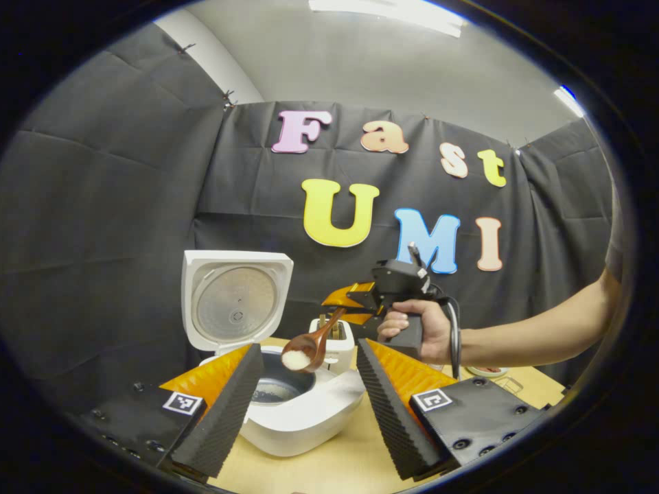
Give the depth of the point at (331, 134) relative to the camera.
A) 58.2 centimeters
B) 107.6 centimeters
B)
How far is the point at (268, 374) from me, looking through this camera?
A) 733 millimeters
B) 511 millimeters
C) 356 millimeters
B)
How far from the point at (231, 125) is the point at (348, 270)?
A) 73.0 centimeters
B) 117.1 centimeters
B)
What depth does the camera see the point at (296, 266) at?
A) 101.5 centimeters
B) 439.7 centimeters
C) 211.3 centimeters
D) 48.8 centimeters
A)
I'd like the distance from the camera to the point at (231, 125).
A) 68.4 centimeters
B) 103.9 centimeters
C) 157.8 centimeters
B)
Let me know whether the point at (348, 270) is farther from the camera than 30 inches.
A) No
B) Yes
B)
